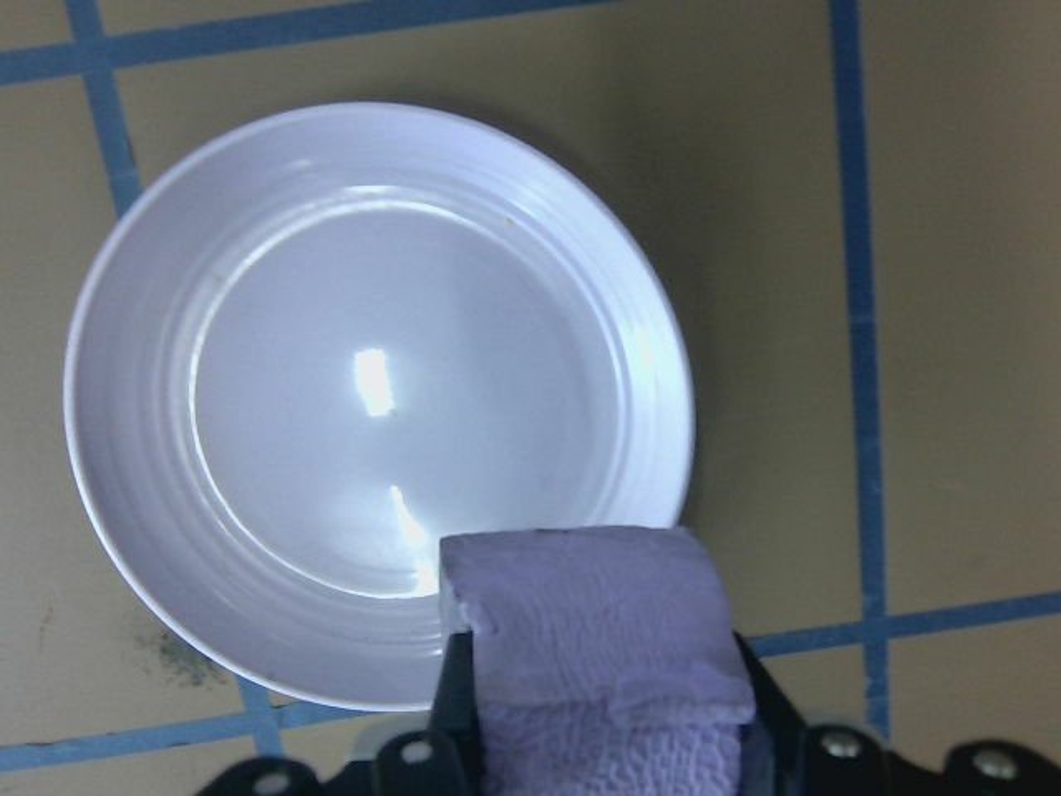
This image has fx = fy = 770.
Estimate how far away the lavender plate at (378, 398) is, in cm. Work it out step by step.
True span ≈ 19.4 cm
Opposite edges: (119, 570), (606, 208)
Span in the image = √((606 − 119)² + (570 − 208)²) = 607 px
Depth = focal length × true span ÷ span in the image = 770 × 19.4 ÷ 607 = 24.6 cm
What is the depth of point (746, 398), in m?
0.27
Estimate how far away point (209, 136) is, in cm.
24.7
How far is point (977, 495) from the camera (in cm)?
28.7
